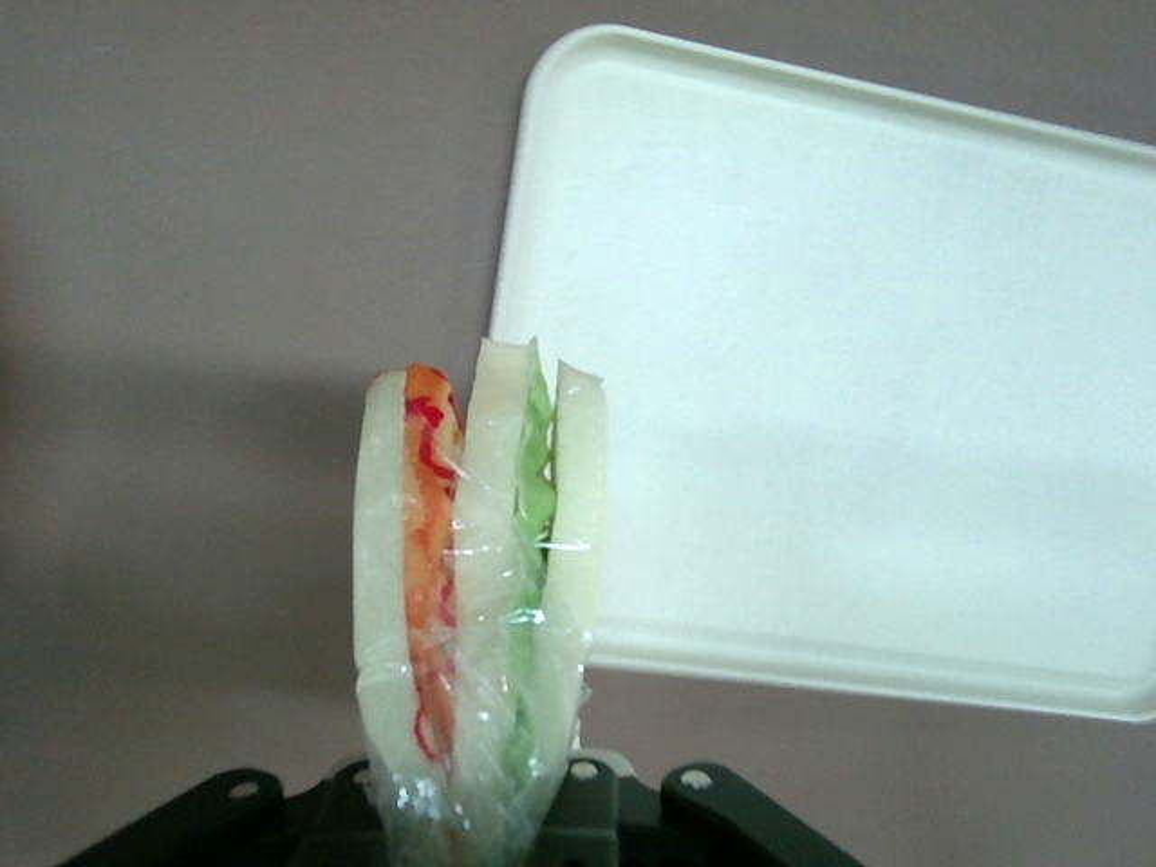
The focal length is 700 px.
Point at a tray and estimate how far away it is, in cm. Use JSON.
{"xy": [849, 378], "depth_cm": 31.7}
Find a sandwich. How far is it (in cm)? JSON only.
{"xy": [472, 604], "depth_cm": 10.8}
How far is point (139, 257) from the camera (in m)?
0.28
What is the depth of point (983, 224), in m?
0.31
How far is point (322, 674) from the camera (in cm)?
31.3
